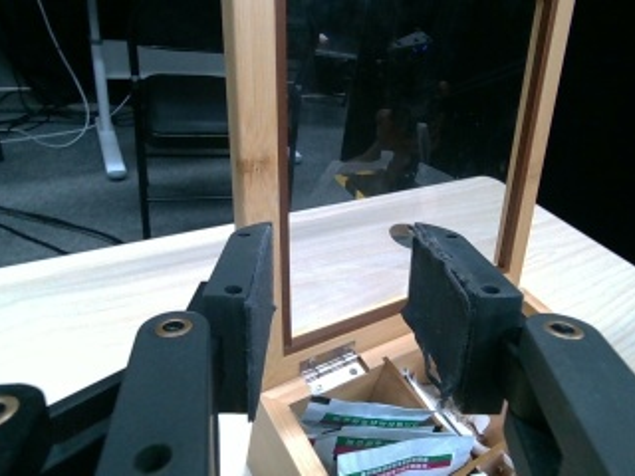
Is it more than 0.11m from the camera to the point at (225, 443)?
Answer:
Yes.
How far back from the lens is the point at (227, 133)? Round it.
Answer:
About 1.14m.
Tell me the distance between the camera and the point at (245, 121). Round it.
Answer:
About 0.18m.
